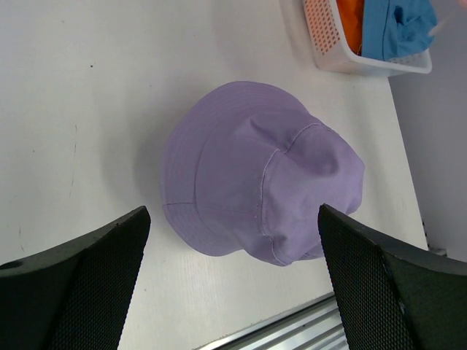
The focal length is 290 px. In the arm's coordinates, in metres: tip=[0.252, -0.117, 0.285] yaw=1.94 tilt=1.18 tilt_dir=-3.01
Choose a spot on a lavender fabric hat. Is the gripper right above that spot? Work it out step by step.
Lavender fabric hat: at (252, 165)
Where the gripper would land: (135, 232)
Error right in the image ≈ 0.055 m
Error up in the image ≈ 0.048 m
Image right, in the arm's axes = (cos(yaw), sin(yaw)) = (cos(1.94), sin(1.94)) = (-0.361, 0.933)
Image up, in the arm's axes = (-sin(yaw), cos(yaw)) = (-0.933, -0.361)
Move = error right * image right + error up * image up = 0.055 * (-0.361, 0.933) + 0.048 * (-0.933, -0.361) = (-0.065, 0.034) m
New position = tip + move = (0.252, -0.117) + (-0.065, 0.034) = (0.187, -0.083) m
Length of the move = sqrt((-0.065)^2 + 0.034^2) = 0.073 m
Lined up (within 0.02 m)? 0.073 >= 0.02, so no
